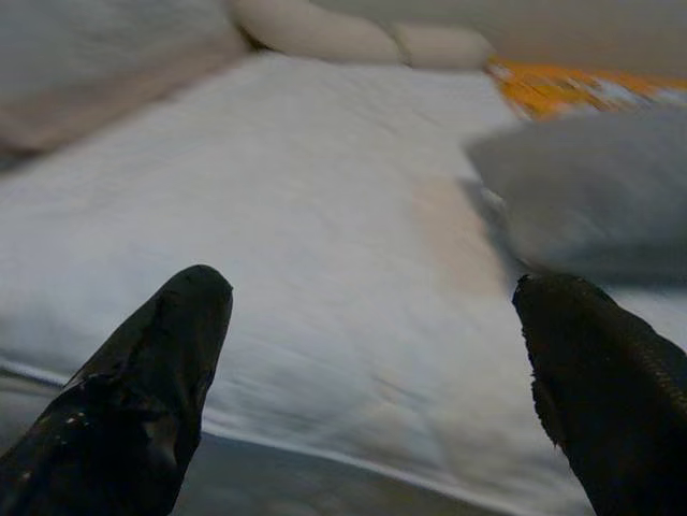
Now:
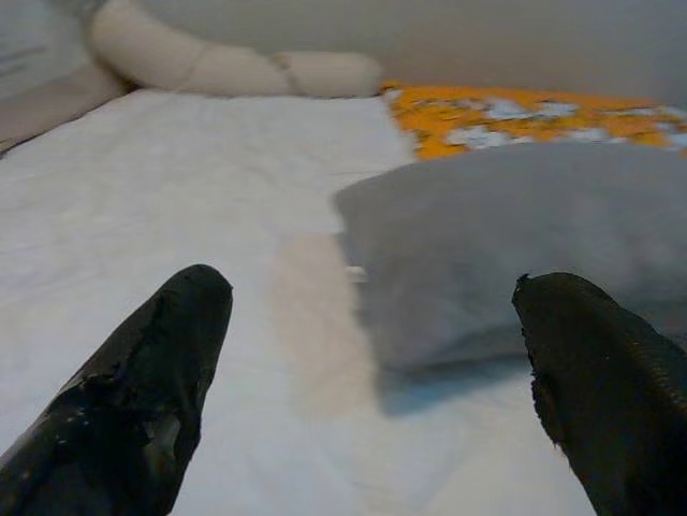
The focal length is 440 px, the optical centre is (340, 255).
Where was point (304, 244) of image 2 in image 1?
[433, 184]
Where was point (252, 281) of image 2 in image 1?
[396, 205]
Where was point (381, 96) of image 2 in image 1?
[487, 71]
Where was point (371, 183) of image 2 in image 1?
[507, 132]
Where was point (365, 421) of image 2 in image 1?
[501, 304]
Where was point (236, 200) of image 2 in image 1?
[369, 147]
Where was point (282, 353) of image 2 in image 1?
[430, 254]
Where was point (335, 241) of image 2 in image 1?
[459, 184]
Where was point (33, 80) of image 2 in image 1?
[191, 37]
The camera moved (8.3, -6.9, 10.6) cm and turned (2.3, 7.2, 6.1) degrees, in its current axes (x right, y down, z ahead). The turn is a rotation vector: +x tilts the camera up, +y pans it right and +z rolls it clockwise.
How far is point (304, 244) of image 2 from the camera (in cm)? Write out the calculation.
Match in image 1: (433, 184)
Lens distortion: small
Without the rotation = (433, 184) rotated by (-2.3, -7.2, -6.1) degrees = (369, 197)
Disparity in x = 369 - 304 = 65 px
Pixels from centre = 369 - 340 = 29 px
Depth = (focal length * move right - pixels from centre * move ahead) / disparity = (440 * 8.3 - 29 * 10.6) / 65 = (3652 - 307.4) / 65 = 3344.6 / 65 = 51.5 cm
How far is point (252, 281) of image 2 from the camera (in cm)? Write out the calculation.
Match in image 1: (396, 205)
Lens distortion: small
Without the rotation = (396, 205) rotated by (-2.3, -7.2, -6.1) degrees = (336, 220)
Disparity in x = 336 - 252 = 84 px
Pixels from centre = 336 - 340 = -4 px
Depth = (focal length * move right - pixels from centre * move ahead) / disparity = (440 * 8.3 - (-4) * 10.6) / 84 = (3652 - (-42.4)) / 84 = 3694.4 / 84 = 44.0 cm
